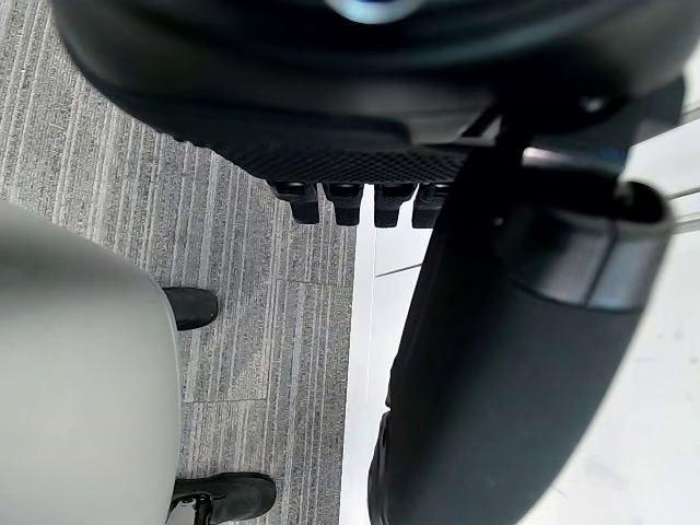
In this image, the depth of the surface at (467, 369) is roughly 0.050 m.
Measured from the camera, the surface at (359, 242) is 0.640 m away.
Of the surface at (488, 31) and the surface at (130, 154), the more remote from the camera is the surface at (130, 154).
Along the camera's viewing axis, the surface at (321, 156) is 0.066 m out.
The segment joining the surface at (488, 31) and the surface at (374, 308) has a length of 0.525 m.
Between the surface at (655, 406) and the surface at (374, 308), the nearer to the camera turns out to be the surface at (655, 406).
